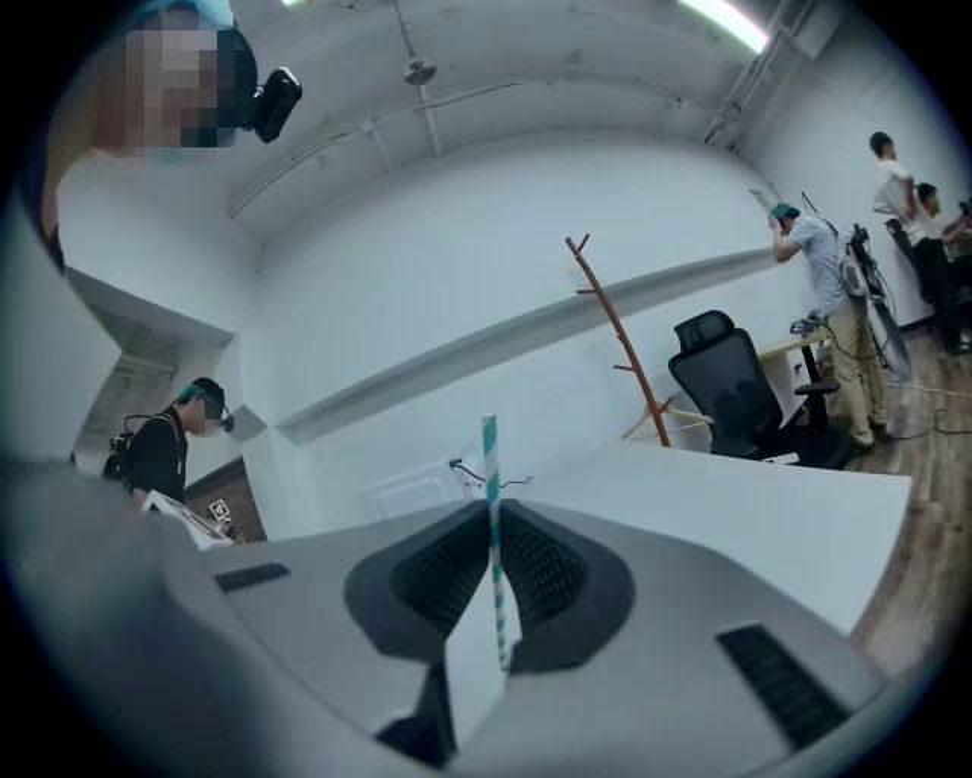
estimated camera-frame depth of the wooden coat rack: 34.5 inches.
